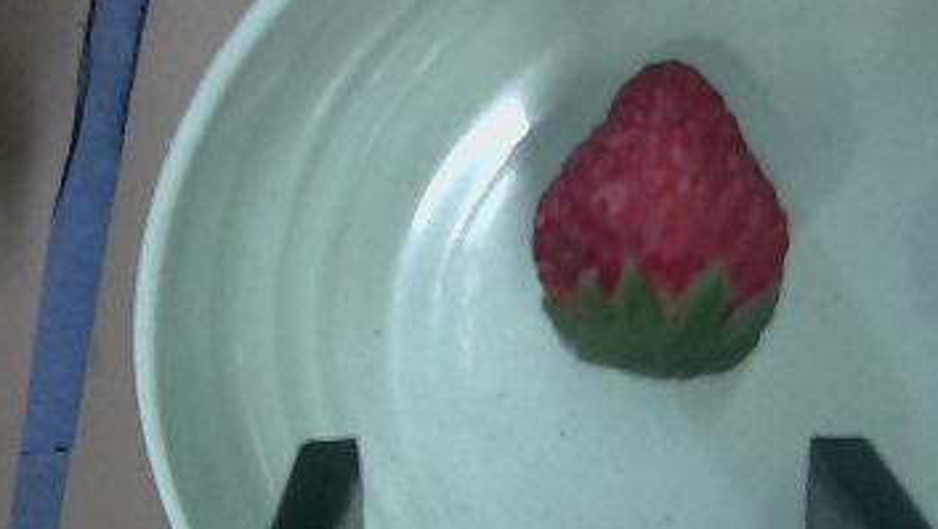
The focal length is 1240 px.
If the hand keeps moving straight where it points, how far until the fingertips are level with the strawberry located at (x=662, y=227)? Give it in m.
0.009 m
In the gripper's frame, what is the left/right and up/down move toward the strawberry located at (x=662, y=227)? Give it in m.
right: 0.010 m, then up: 0.034 m
